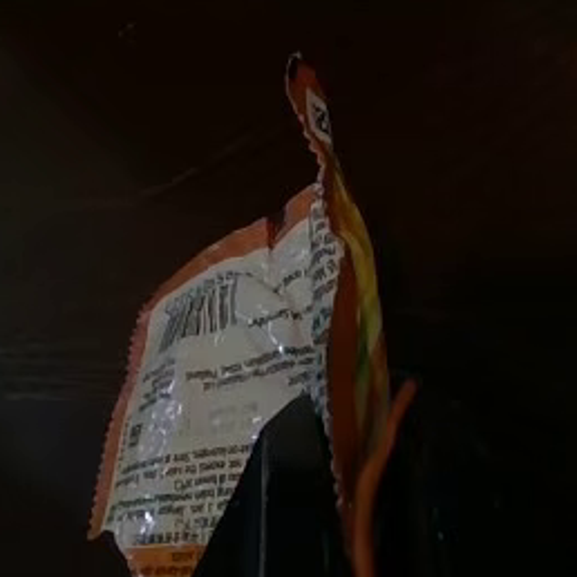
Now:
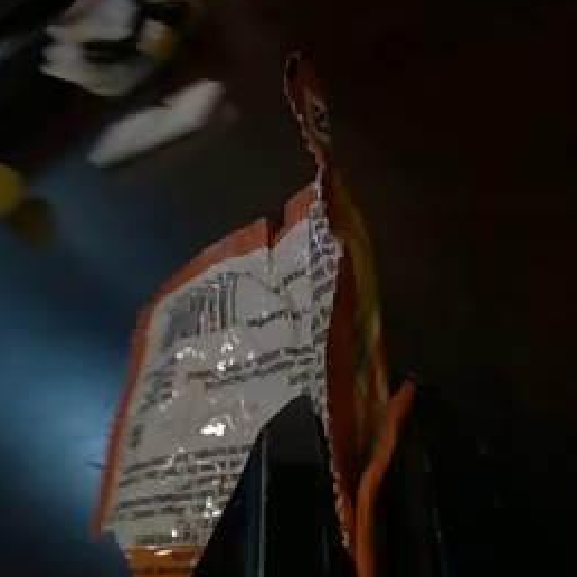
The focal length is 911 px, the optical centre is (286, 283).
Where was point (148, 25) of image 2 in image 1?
out of view
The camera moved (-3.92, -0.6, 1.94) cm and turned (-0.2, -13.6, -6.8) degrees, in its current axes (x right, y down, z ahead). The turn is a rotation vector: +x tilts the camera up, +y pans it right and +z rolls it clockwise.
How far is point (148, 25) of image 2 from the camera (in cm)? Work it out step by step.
In image 1: out of view, so can't triangulate
Depth by eye ≈ 50.0 cm
